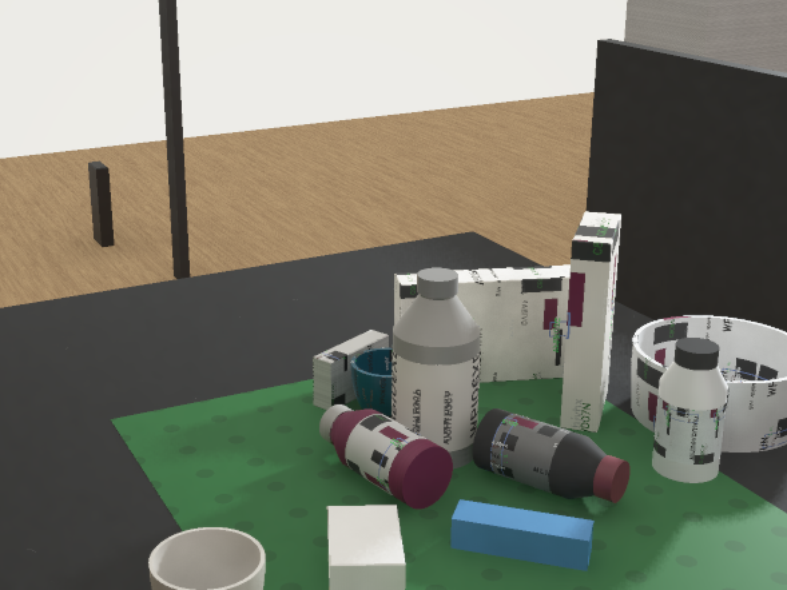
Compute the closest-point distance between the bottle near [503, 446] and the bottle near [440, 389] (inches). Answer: 0.5 in
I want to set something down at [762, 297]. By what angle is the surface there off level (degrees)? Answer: 90 degrees
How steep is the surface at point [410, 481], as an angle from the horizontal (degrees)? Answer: 89 degrees
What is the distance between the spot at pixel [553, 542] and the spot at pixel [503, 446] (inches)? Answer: 4.0 in
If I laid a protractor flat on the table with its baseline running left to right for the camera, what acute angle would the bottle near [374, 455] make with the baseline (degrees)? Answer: 50 degrees
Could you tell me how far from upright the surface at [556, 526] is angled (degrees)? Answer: 90 degrees
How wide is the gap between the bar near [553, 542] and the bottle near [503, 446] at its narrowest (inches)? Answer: 1.6 in
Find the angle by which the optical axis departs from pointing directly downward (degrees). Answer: 69 degrees
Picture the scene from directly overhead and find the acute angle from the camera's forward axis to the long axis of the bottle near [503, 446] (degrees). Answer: 54 degrees
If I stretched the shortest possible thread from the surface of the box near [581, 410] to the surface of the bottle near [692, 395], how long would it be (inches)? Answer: 2.1 in
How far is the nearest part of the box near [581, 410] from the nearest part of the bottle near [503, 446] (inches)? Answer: 2.6 in
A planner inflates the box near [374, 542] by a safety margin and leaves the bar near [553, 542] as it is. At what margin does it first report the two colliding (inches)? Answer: 1.4 in
